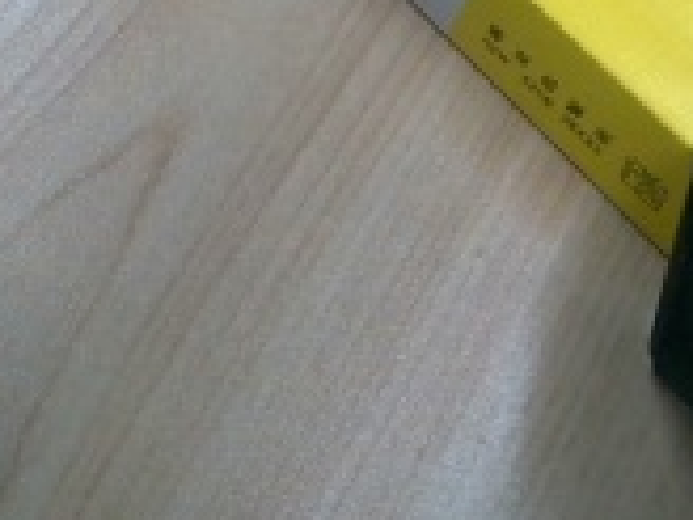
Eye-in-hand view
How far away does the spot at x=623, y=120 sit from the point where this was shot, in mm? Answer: Around 104mm
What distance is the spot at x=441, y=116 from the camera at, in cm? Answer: Around 11.2cm
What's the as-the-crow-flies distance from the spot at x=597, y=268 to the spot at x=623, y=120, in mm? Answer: Around 16mm
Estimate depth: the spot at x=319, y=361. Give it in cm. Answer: Around 9.9cm
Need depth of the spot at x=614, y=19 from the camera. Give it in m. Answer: Around 0.103m
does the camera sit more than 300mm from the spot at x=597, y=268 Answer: Nope
